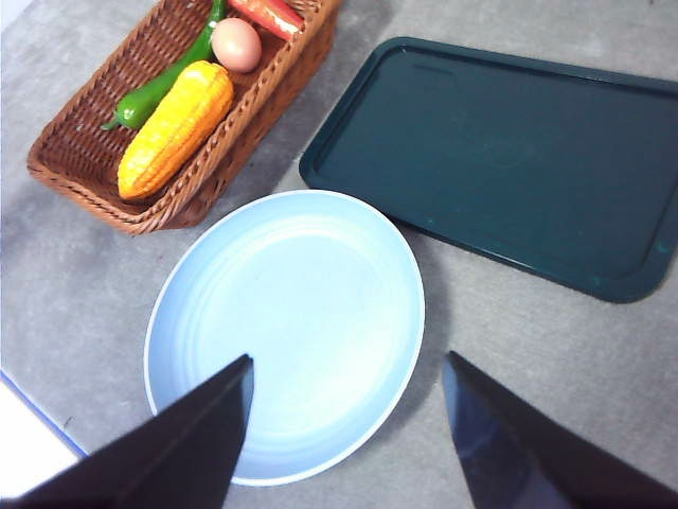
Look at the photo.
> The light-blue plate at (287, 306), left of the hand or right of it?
Looks like left.
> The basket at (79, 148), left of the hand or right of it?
Looks like left.
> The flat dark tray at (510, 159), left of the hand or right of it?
Looks like right.
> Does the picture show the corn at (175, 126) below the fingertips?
No.
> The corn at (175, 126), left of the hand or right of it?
Looks like left.
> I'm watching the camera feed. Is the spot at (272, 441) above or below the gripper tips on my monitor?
In the frame, the spot at (272, 441) is below the gripper tips.
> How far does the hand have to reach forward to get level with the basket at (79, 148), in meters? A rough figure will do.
0.35 m or so.
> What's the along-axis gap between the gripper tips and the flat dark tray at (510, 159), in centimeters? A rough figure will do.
About 24 cm along the axis.
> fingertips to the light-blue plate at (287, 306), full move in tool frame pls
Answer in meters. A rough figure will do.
It's 0.04 m left, 0.09 m down and 0.20 m forward.
